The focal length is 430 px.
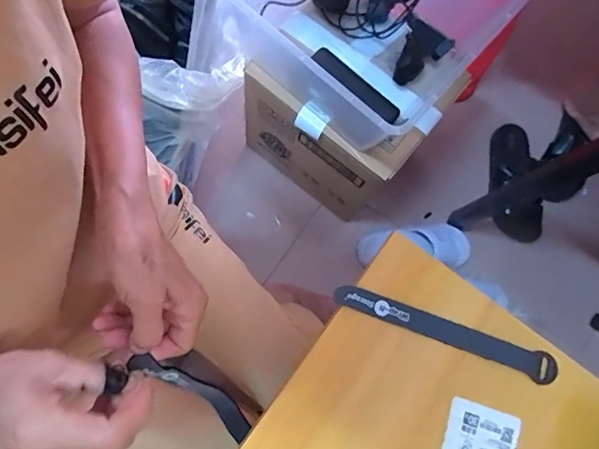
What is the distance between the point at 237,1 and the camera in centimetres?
53.0

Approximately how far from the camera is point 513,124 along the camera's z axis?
38.57 inches

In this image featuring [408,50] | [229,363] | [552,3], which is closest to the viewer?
[229,363]

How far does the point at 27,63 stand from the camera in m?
0.210

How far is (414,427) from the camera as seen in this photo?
0.365m

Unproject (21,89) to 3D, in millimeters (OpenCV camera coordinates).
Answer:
(-143, -70, 209)

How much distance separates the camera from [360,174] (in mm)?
680

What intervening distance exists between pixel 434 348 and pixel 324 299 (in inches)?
19.12

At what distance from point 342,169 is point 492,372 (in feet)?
1.340

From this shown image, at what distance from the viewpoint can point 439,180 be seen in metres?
0.977

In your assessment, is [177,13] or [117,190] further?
[177,13]

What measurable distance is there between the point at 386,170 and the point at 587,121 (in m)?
0.647

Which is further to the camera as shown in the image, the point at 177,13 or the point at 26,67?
the point at 177,13

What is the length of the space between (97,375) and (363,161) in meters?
0.480

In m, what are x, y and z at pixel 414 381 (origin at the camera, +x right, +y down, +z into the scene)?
(0.095, 0.133, 0.372)

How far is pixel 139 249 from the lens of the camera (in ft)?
0.885

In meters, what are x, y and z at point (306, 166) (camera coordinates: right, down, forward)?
(0.011, -0.109, 0.805)

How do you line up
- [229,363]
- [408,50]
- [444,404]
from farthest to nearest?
[408,50] > [229,363] > [444,404]

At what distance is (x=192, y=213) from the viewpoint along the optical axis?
481 millimetres

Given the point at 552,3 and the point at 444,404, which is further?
the point at 552,3

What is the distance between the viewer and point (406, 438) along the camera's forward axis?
0.362 m

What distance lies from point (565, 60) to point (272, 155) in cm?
66.4

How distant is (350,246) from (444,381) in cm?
56.4
